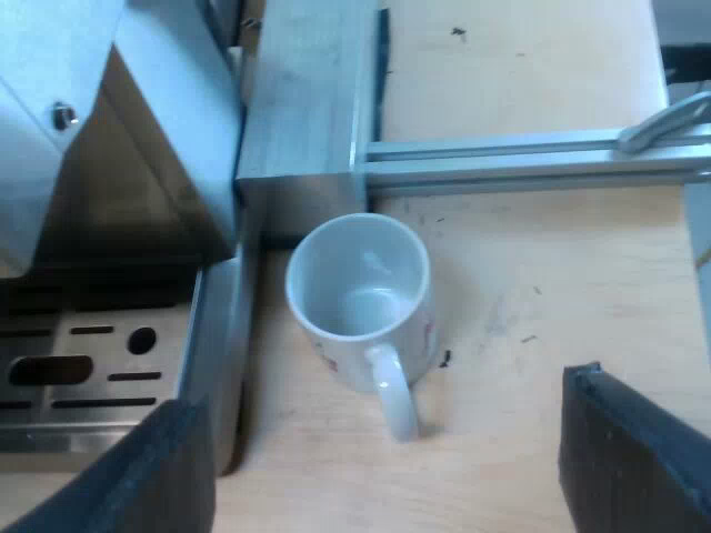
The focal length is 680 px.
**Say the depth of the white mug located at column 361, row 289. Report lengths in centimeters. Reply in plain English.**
From the viewpoint of this photo, the white mug located at column 361, row 289 is 45.5 cm away.

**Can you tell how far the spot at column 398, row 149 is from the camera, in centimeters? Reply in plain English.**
The range from the camera to the spot at column 398, row 149 is 49.5 cm.

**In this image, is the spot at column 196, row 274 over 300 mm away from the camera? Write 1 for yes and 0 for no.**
1

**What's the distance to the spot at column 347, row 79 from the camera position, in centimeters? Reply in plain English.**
The range from the camera to the spot at column 347, row 79 is 47.0 cm.

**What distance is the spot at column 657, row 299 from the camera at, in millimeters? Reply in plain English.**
Relative to the camera, the spot at column 657, row 299 sits at a depth of 448 mm.

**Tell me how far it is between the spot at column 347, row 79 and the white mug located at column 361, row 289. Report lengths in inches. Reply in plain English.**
The distance separating the spot at column 347, row 79 and the white mug located at column 361, row 289 is roughly 5.8 in.

